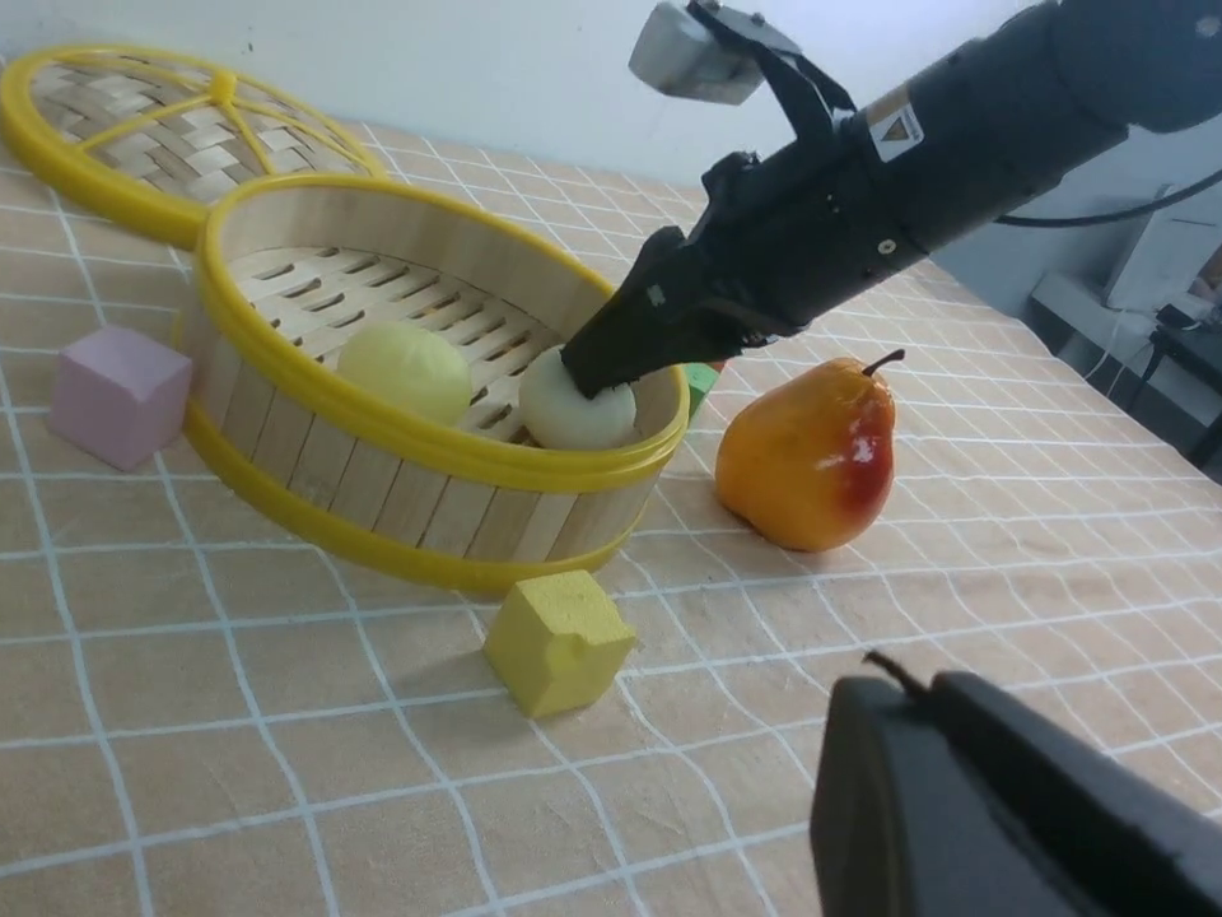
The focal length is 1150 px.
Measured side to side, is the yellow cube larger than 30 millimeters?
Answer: yes
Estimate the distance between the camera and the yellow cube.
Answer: Along the camera's viewing axis, the yellow cube is 390 millimeters out.
